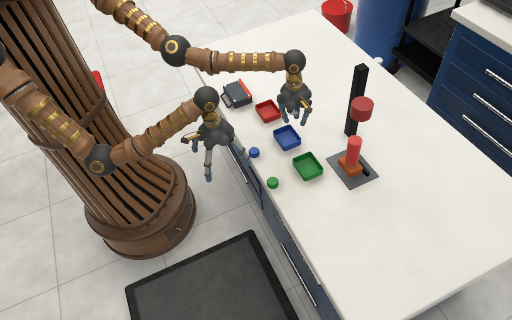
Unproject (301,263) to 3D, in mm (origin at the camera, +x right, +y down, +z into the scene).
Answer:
(218, 497, 1710)

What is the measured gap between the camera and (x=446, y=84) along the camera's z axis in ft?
7.361

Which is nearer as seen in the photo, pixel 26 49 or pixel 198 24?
pixel 26 49

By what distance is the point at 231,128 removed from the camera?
1.231 metres

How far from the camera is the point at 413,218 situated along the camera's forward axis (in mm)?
1297

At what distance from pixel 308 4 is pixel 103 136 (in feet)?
9.165

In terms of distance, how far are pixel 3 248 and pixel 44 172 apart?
0.585 metres

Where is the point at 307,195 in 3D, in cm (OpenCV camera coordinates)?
(20.2, 13.9, 139.5)

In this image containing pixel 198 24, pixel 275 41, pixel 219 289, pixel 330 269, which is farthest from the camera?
pixel 198 24

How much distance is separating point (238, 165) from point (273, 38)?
2.579 ft

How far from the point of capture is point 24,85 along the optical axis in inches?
41.23

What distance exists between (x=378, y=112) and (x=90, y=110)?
130.8 centimetres

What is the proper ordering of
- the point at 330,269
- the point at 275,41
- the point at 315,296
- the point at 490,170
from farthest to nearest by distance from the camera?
1. the point at 275,41
2. the point at 315,296
3. the point at 490,170
4. the point at 330,269

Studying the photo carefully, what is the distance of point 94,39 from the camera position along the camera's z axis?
3.631m

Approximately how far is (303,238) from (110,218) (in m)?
1.101

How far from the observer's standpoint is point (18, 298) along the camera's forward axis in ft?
6.594

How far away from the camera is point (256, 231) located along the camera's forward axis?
7.037 ft

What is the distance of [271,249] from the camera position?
206.6 cm

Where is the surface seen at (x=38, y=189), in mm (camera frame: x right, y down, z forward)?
(-1516, 206, 2484)

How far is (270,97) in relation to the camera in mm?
1763

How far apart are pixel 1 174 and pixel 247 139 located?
2082mm

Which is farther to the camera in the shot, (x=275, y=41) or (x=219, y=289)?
(x=275, y=41)

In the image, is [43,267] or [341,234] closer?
[341,234]
